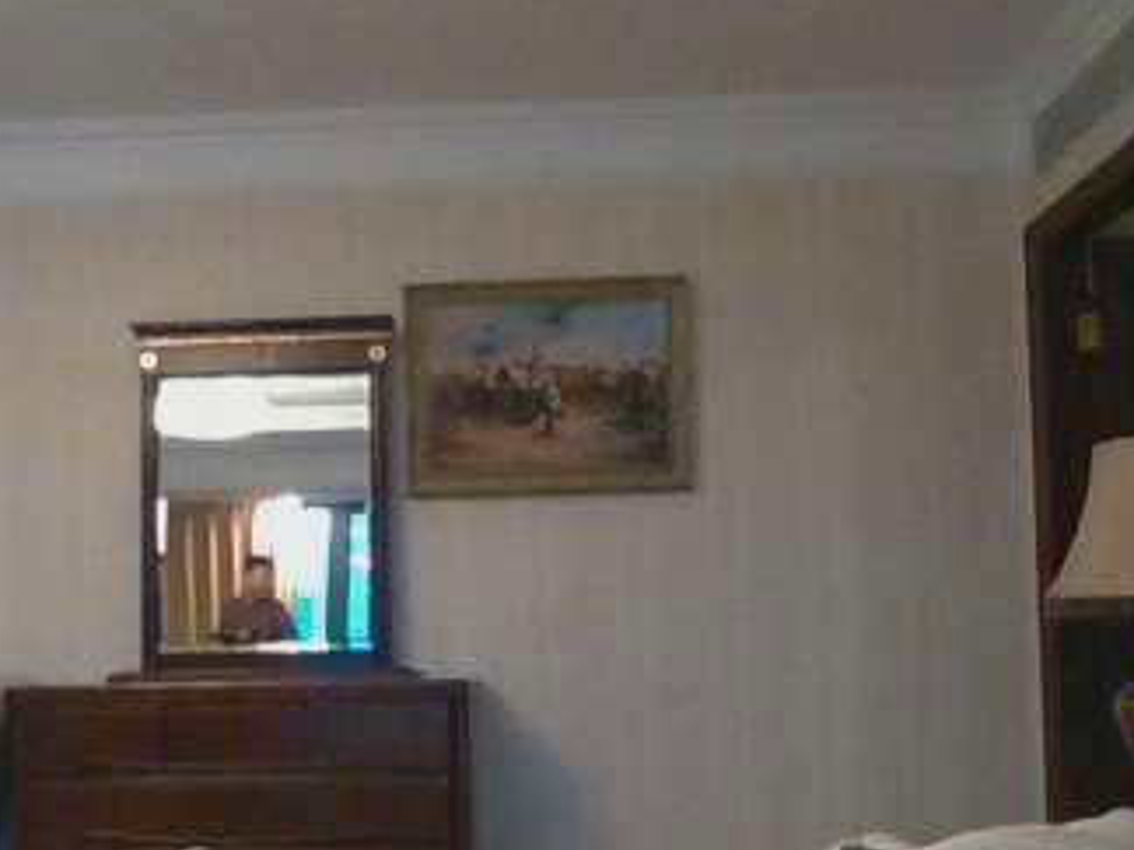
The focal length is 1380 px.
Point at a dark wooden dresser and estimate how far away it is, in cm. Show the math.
Location: (327, 785)
Endpoints: (12, 783), (467, 783)
Apparent size = 467 − 12 = 455 px
Physical size ≈ 110.5 cm
Depth = focal length × physical size ÷ apparent size = 1380 × 110.5 ÷ 455 = 335.1 cm
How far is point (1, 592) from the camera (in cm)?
384.6
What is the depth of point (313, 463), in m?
3.80
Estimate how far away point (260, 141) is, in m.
3.90
